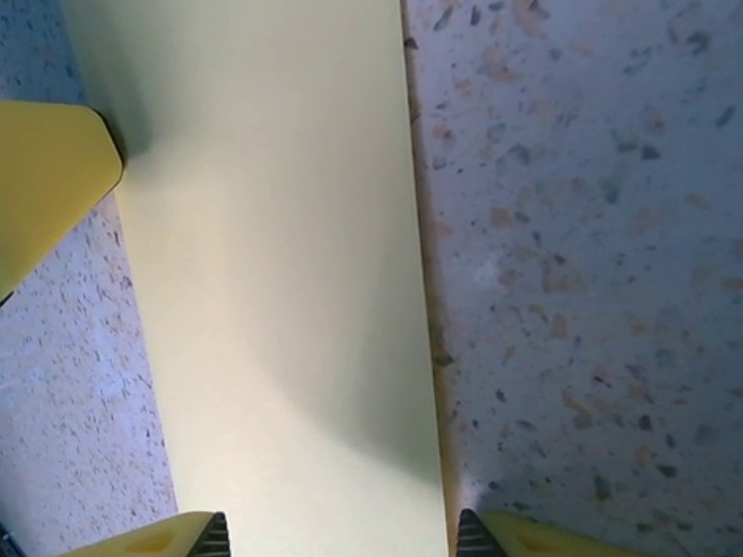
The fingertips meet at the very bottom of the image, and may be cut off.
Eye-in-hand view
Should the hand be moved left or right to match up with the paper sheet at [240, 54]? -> left
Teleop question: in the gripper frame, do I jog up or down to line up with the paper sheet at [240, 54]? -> up
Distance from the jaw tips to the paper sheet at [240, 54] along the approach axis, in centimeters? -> roughly 4.2 centimeters
